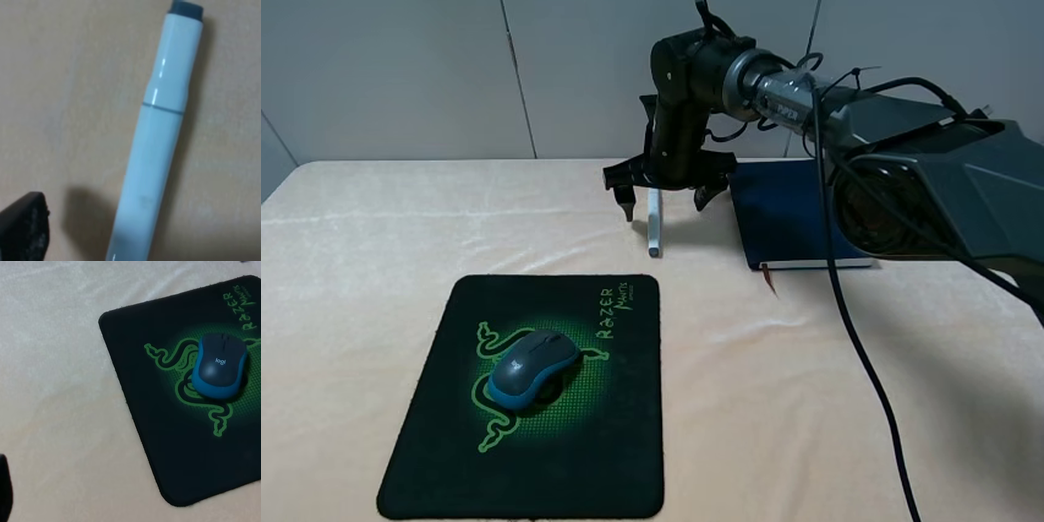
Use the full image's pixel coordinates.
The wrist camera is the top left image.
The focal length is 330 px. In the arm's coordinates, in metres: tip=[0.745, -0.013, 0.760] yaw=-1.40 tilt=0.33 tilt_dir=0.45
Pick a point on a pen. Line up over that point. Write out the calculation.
Pen: at (155, 141)
Spot straight below the gripper: (173, 209)
Offset right in the image ≈ -0.005 m
Offset up in the image ≈ 0.028 m
Image right, in the arm's axes = (cos(yaw), sin(yaw)) = (cos(-1.40), sin(-1.40)) = (0.170, -0.985)
Image up, in the arm's axes = (-sin(yaw), cos(yaw)) = (0.985, 0.170)
Move = offset right × image right + offset up × image up = -0.005 × (0.170, -0.985) + 0.028 × (0.985, 0.170) = (0.027, 0.010) m
New position = tip + move = (0.745, -0.013) + (0.027, 0.010) = (0.772, -0.003) m
Distance to move = √(0.027² + 0.010²) = 0.029 m
Already lined up (within 0.02 m)? 0.029 ≥ 0.02, so no
